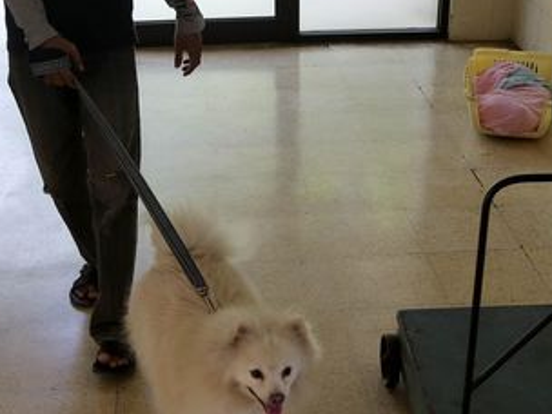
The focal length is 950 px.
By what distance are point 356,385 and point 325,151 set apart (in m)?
1.58

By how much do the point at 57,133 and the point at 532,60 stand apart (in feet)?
8.52

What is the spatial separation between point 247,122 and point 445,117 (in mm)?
889

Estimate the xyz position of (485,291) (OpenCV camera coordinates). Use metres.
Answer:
(0.66, 0.26, 2.93)

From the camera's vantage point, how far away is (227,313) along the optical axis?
79.4 inches

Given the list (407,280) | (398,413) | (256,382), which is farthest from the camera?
(407,280)

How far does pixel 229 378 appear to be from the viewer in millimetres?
1997

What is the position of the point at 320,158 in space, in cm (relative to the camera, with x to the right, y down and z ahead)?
(18, -20, 389)

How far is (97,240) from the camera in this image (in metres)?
2.54

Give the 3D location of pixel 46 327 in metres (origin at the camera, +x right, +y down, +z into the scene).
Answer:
(-0.66, 0.35, 2.83)

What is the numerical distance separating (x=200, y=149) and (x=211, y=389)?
2065 millimetres

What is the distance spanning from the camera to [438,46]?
526 centimetres

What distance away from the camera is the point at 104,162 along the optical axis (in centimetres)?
244

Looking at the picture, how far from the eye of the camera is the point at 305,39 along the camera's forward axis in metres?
5.31

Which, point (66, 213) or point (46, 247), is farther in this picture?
point (46, 247)

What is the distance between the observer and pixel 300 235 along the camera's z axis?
130 inches

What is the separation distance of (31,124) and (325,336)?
98cm

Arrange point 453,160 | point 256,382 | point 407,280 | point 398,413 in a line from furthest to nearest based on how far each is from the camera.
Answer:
point 453,160 → point 407,280 → point 398,413 → point 256,382

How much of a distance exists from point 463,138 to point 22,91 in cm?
214

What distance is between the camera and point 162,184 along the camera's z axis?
3.68m

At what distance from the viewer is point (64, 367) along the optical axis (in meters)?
2.65

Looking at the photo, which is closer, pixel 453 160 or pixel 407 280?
pixel 407 280

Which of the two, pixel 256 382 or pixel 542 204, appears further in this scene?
pixel 542 204
